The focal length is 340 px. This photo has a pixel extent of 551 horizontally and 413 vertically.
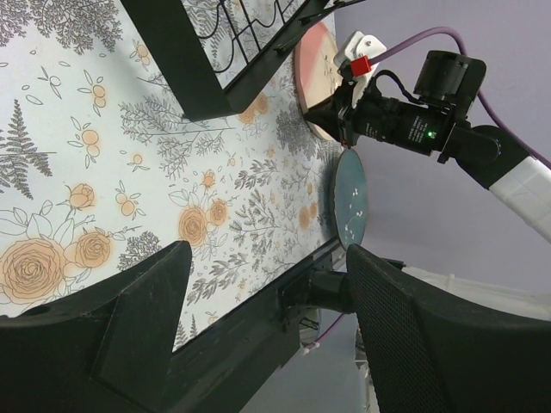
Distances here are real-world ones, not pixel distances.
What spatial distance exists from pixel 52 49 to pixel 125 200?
11.5 cm

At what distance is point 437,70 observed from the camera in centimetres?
39.2

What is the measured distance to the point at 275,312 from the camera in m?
0.48

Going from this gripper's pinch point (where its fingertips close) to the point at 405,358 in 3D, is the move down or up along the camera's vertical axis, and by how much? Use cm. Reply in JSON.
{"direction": "down", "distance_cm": 1.9}

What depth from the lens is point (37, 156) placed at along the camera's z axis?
215 mm

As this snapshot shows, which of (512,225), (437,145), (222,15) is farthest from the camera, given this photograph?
(512,225)

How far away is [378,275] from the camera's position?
105 mm

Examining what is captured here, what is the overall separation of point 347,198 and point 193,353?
49.1cm

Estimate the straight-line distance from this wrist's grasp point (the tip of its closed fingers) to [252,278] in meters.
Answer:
0.29

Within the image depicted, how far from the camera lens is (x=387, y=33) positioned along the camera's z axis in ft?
2.27

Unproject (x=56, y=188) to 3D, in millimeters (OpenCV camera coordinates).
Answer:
(-143, -15, 225)

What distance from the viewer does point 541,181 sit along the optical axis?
365mm

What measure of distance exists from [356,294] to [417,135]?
1.146 ft

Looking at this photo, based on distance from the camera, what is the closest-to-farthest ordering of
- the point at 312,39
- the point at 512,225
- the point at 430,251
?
the point at 312,39
the point at 512,225
the point at 430,251

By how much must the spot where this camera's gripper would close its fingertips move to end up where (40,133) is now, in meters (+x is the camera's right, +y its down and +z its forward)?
(-0.146, -0.067, 0.067)

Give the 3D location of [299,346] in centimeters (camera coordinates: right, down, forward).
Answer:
(4.8, 21.8, 53.6)

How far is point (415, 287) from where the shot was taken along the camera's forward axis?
0.09 meters

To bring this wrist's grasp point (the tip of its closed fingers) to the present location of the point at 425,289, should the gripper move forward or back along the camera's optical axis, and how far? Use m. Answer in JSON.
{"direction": "back", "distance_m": 0.058}

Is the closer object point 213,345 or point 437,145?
point 213,345

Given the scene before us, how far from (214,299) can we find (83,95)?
0.23 meters

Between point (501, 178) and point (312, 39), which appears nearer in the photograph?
point (501, 178)

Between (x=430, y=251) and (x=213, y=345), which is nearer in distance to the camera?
(x=213, y=345)

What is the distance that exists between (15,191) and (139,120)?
0.364 ft

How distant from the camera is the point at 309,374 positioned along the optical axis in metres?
0.57

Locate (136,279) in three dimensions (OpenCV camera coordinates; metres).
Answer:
(-0.039, 0.021, 0.099)

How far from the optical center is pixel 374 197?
30.50 inches

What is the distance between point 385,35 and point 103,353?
785mm
